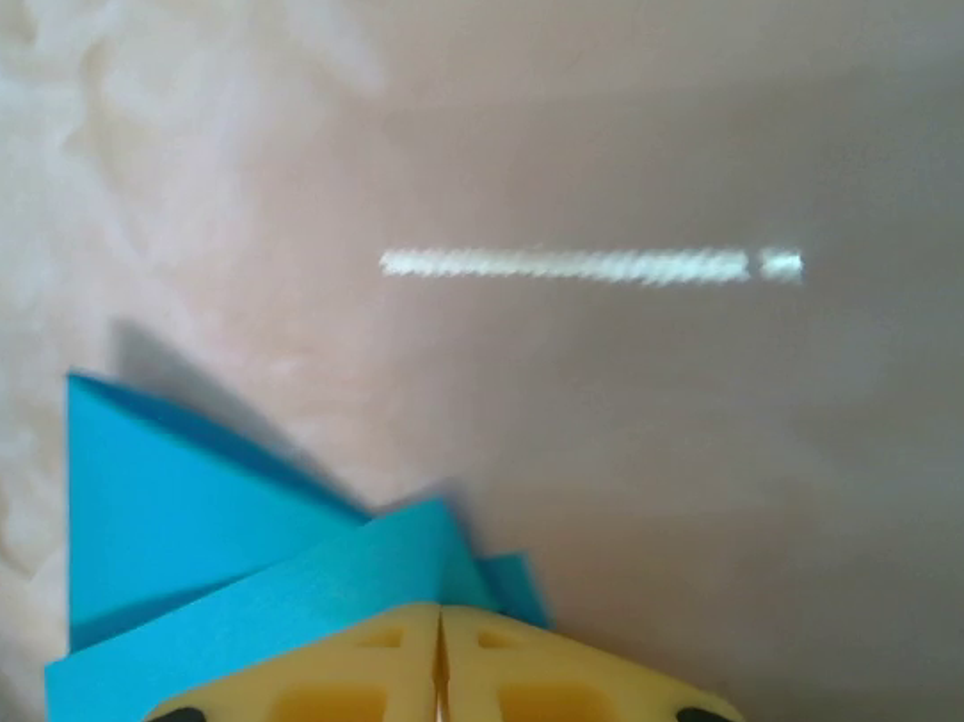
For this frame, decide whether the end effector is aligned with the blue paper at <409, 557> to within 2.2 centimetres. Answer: Yep
